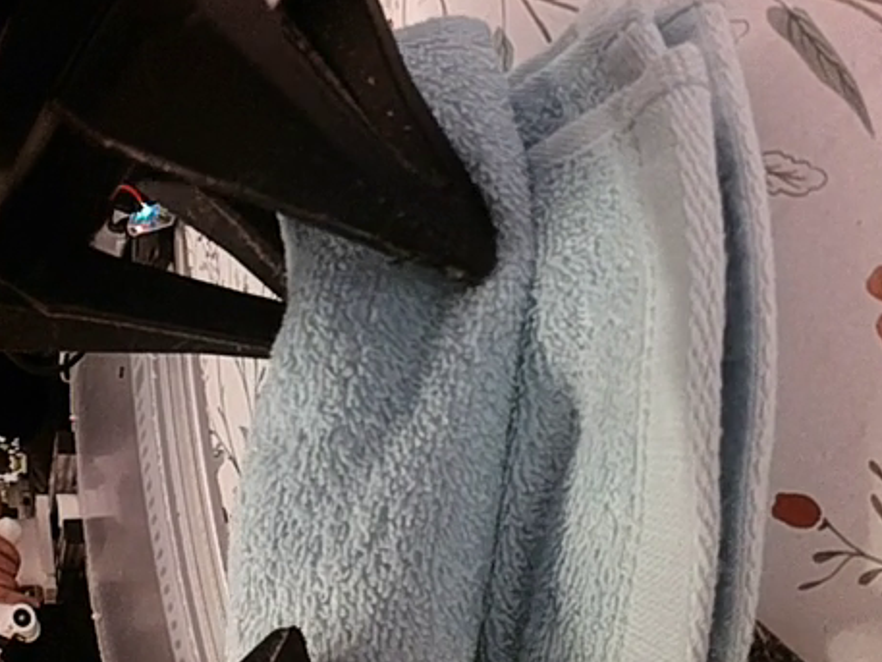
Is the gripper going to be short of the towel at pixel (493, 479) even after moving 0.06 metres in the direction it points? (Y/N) N
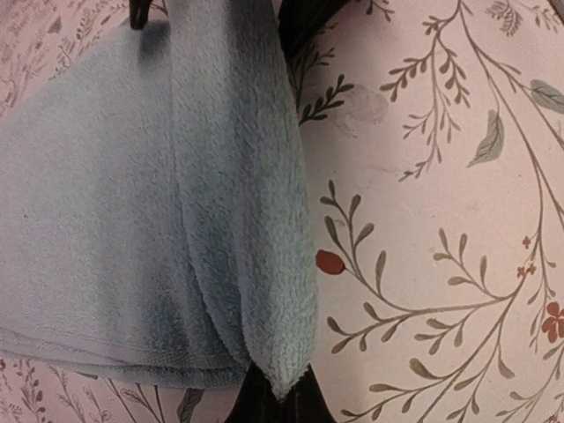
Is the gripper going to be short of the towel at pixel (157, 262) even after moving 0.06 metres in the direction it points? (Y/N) N
